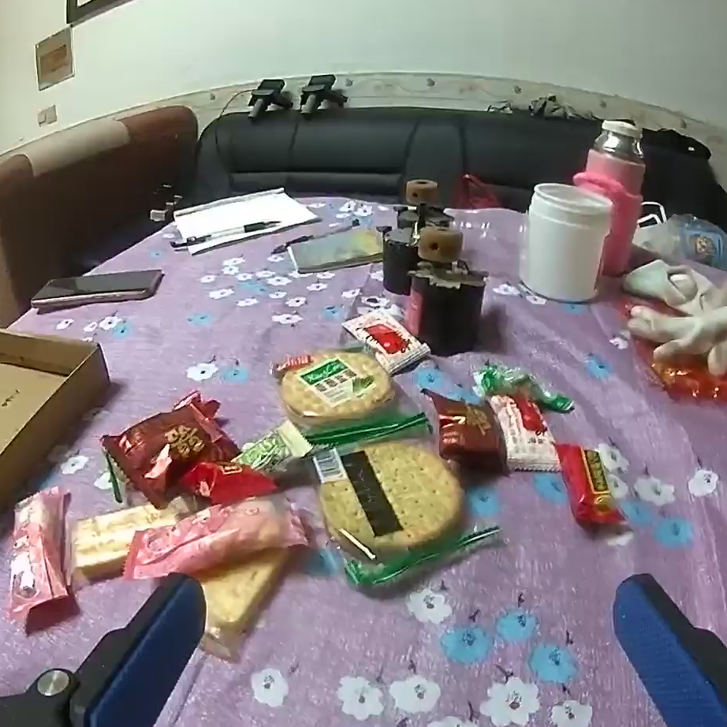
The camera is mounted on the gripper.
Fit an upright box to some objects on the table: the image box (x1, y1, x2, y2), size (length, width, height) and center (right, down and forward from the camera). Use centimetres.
round cracker package: [314, 441, 500, 588], [7.8, 7.4, 1.6], [1.5, 7.2, 24.0] cm
green candy wrapper: [234, 421, 312, 472], [3.9, 1.9, 1.9], [-5.1, 5.1, 26.7] cm

